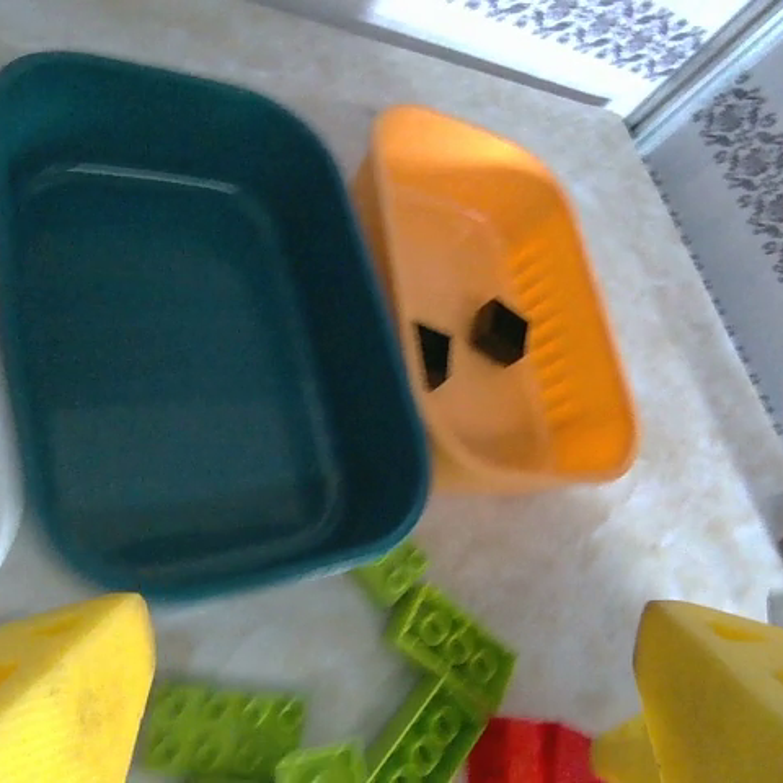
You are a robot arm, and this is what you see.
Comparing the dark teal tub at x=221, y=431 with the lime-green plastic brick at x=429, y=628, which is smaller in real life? lime-green plastic brick
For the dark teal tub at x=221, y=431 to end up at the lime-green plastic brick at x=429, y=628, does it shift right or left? right
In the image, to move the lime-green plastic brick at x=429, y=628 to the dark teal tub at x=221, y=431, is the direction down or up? up
